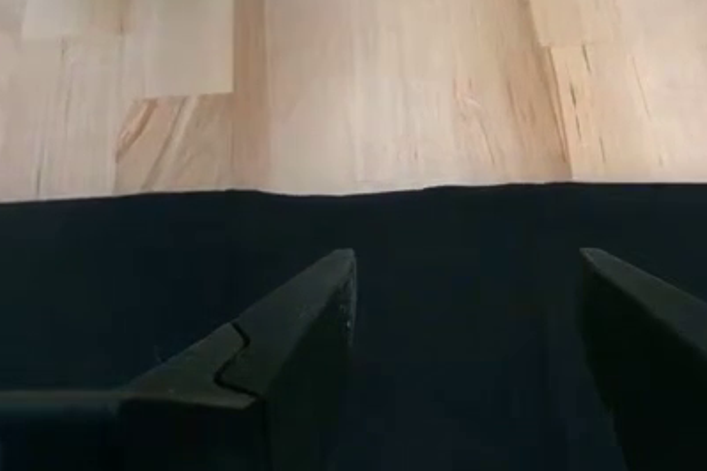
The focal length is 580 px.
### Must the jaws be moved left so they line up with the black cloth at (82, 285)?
yes

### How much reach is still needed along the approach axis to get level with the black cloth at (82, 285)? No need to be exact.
3 in

